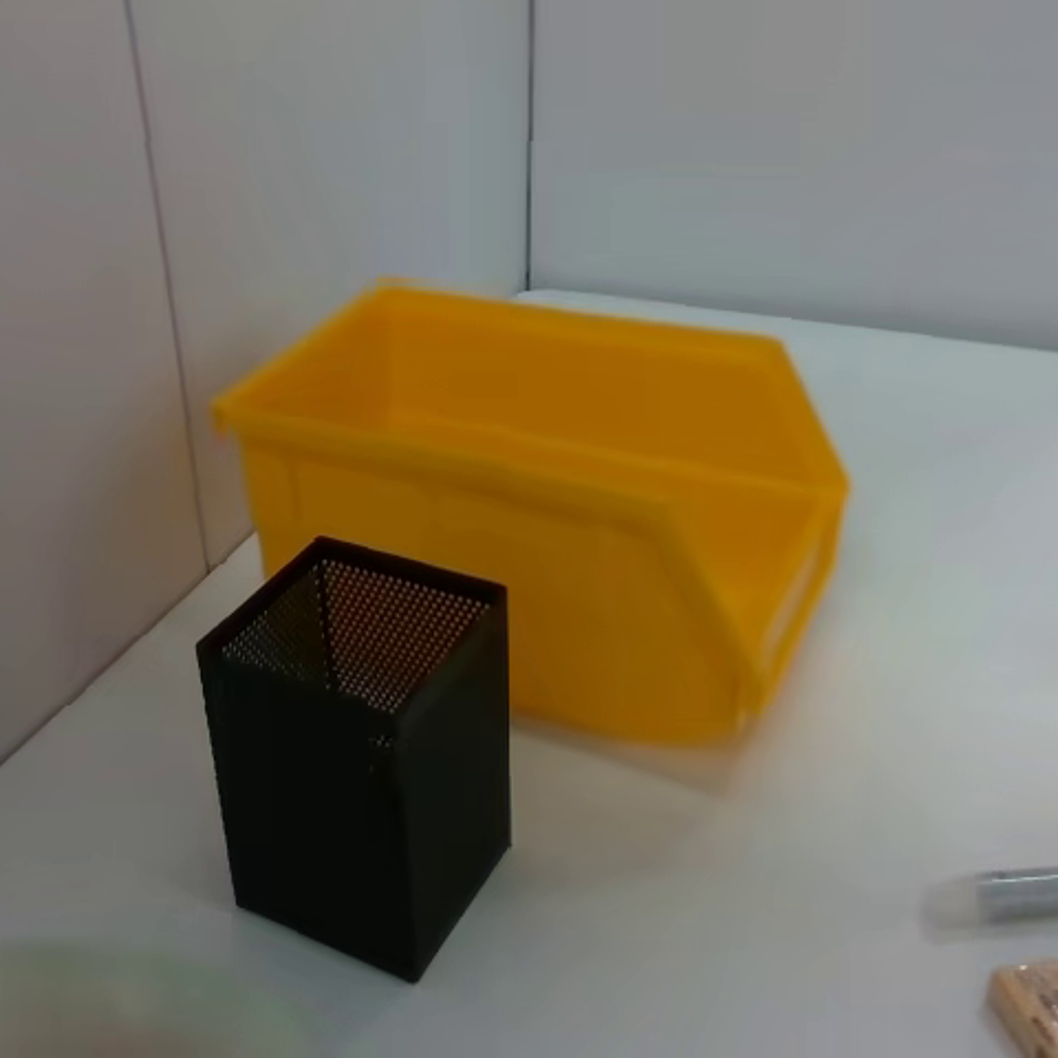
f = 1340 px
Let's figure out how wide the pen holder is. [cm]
9.7 centimeters.
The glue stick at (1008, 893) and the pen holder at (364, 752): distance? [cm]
21.8 centimeters.
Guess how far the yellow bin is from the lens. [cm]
47.3 centimeters.
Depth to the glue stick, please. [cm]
43.3 centimeters.
